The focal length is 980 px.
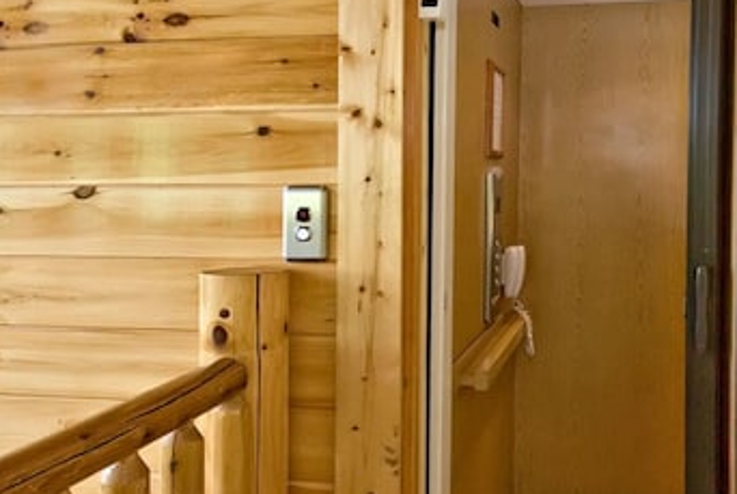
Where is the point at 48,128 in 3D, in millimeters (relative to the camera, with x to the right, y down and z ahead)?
(-651, -240, 2124)

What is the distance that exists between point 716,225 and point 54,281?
4.55ft

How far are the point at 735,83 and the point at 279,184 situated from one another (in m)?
0.97

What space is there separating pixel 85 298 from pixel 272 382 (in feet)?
1.63

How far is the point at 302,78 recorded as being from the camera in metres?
1.97

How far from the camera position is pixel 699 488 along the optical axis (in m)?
2.04

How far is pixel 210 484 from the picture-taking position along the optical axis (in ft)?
5.98

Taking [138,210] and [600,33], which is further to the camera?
[600,33]

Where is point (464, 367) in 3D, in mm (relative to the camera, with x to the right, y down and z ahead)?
(257, 323, 2601)

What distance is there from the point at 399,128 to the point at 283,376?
521mm

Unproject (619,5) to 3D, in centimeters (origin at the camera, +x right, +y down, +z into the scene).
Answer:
(96, -92, 373)

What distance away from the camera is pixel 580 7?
12.4 ft

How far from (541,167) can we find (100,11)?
2134mm

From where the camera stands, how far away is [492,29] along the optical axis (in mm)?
3117

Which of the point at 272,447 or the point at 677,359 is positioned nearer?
the point at 272,447

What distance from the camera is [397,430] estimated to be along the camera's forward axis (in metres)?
1.89

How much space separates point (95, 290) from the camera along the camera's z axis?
2095mm

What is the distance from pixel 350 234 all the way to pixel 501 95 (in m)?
1.57

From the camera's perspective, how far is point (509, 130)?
361 cm

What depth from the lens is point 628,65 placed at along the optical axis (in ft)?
12.3
